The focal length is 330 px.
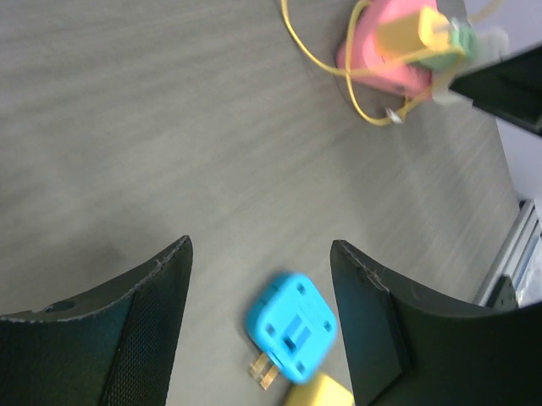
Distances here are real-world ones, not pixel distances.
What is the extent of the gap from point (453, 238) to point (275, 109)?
29.8cm

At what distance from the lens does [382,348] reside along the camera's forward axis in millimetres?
87

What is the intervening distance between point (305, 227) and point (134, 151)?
136mm

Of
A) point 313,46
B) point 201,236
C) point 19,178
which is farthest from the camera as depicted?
point 313,46

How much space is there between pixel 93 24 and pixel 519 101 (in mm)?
289

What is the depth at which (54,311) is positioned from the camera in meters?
0.071

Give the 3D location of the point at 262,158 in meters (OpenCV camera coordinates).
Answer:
(-0.006, -0.033, 0.240)

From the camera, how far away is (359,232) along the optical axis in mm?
300

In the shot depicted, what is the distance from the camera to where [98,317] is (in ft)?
0.220

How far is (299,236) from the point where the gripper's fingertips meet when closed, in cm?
10.9

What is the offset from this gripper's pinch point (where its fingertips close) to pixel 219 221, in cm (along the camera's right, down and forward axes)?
(-3.0, -0.8, 6.6)

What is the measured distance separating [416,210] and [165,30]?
297mm

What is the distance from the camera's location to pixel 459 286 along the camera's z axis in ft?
1.348

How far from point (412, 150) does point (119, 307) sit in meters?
0.357

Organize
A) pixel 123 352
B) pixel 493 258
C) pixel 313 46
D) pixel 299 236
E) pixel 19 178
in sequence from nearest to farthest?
pixel 123 352, pixel 19 178, pixel 299 236, pixel 313 46, pixel 493 258

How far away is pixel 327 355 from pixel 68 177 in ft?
0.729

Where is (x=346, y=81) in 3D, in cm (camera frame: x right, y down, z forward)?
(6.8, -11.3, 30.2)

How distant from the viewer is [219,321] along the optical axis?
209mm

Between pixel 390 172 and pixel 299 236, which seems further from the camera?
pixel 390 172

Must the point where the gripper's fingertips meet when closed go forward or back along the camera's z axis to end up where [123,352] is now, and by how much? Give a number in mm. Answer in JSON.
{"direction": "back", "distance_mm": 71}

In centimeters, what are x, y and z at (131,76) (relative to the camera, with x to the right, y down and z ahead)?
(-7.9, -7.3, 18.7)

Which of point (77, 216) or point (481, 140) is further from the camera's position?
point (481, 140)

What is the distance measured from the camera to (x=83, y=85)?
172mm

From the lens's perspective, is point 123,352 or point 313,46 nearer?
point 123,352

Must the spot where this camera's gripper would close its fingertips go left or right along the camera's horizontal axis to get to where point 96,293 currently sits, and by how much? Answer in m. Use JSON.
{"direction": "left", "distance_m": 0.043}

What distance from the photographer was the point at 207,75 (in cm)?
21.7

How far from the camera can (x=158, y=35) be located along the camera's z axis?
0.199m
